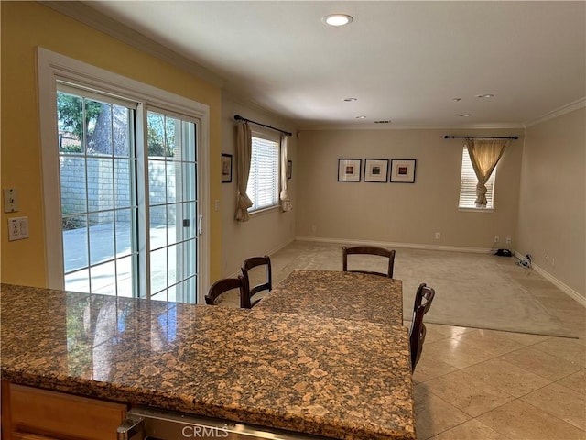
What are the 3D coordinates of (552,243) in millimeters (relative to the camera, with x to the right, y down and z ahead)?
(3557, 320, 5430)

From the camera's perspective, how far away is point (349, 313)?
1754 mm

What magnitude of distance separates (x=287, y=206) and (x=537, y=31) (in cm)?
500

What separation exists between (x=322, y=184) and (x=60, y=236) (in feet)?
20.3

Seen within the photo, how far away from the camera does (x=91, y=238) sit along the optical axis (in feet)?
8.40

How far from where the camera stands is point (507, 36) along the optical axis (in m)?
2.59

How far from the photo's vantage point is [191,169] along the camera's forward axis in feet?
12.1

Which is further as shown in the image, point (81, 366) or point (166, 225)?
point (166, 225)

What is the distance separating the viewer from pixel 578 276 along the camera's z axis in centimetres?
462

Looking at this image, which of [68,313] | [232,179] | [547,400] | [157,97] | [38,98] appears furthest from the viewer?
[232,179]

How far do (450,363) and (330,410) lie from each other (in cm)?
256

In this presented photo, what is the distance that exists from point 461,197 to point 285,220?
3353 mm

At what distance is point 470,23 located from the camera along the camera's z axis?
2.39m

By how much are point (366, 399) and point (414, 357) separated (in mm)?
981

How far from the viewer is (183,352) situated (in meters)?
1.09

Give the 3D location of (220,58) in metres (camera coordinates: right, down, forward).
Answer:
(-0.60, -1.33, 3.26)

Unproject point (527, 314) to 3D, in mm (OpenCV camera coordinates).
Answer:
(2447, 987, 4129)

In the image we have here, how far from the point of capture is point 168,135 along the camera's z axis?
332cm

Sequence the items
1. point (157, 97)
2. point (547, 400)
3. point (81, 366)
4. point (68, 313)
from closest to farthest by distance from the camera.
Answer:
1. point (81, 366)
2. point (68, 313)
3. point (547, 400)
4. point (157, 97)

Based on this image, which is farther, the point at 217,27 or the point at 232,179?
the point at 232,179

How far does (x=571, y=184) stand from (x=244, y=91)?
417 centimetres

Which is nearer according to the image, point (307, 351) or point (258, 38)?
point (307, 351)

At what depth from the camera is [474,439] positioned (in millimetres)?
2164
